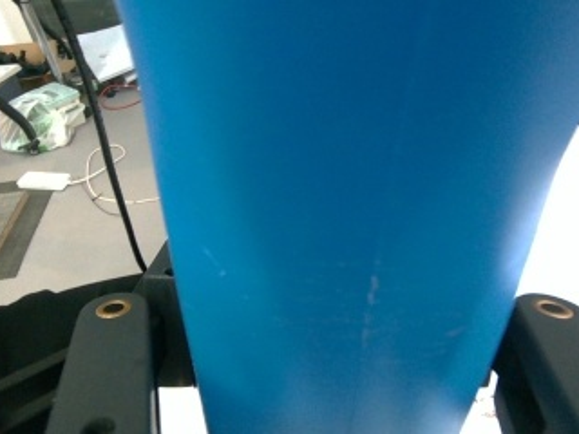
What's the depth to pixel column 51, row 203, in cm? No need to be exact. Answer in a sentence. Relative to the camera, pixel column 51, row 203 sits at a depth of 153 centimeters.
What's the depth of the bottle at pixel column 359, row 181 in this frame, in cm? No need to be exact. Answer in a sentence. From the viewpoint of this photo, the bottle at pixel column 359, row 181 is 4 centimeters away.
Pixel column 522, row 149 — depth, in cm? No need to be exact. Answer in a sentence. Measured from the camera, pixel column 522, row 149 is 4 centimeters away.
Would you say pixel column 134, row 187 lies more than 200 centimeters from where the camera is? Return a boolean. false
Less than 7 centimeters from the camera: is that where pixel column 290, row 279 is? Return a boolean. true
